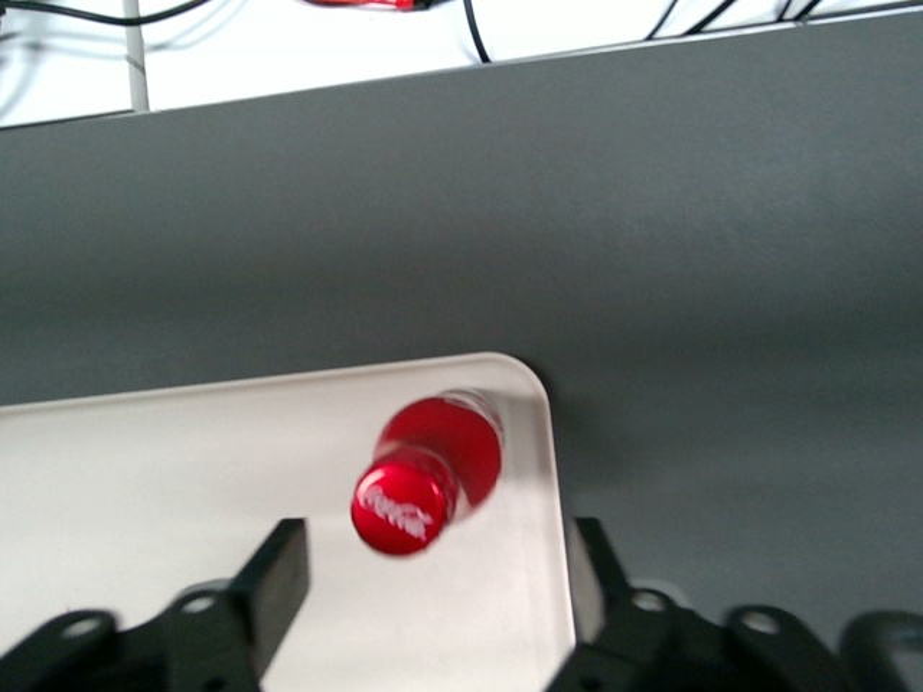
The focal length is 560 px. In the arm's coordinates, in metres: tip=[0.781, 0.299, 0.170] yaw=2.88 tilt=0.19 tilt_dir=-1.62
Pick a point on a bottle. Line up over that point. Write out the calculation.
Bottle: pixel (418, 483)
Spot straight below the gripper: (438, 524)
Gap right in the picture ≈ -0.006 m
Gap up in the picture ≈ 0.013 m
Picture right, in the arm's axes = (cos(yaw), sin(yaw)) = (cos(2.88), sin(2.88)) = (-0.966, 0.259)
Picture up, in the arm's axes = (-sin(yaw), cos(yaw)) = (-0.259, -0.966)
Move = gap right × picture right + gap up × picture up = -0.006 × (-0.966, 0.259) + 0.013 × (-0.259, -0.966) = (0.002, -0.014) m
Goal = tip + move = (0.781, 0.299) + (0.002, -0.014) = (0.783, 0.285) m
Length of the move = √(0.002² + (-0.014)²) = 0.014 m
Already lined up (within 0.02 m)? 0.014 < 0.02, so yes
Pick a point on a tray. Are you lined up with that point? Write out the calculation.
Tray: pixel (172, 462)
Spot straight below the gripper: (438, 524)
Gap right in the picture ≈ -0.177 m
Gap up in the picture ≈ -0.002 m
Picture right, in the arm's axes = (cos(yaw), sin(yaw)) = (cos(2.88), sin(2.88)) = (-0.966, 0.259)
Picture up, in the arm's axes = (-sin(yaw), cos(yaw)) = (-0.259, -0.966)
Move = gap right × picture right + gap up × picture up = -0.177 × (-0.966, 0.259) + (-0.002) × (-0.259, -0.966) = (0.171, -0.044) m
Goal = tip + move = (0.781, 0.299) + (0.171, -0.044) = (0.952, 0.255) m
Length of the move = √(0.171² + (-0.044)²) = 0.177 m
Lined up (within 0.02 m)? 0.177 ≥ 0.02, so no
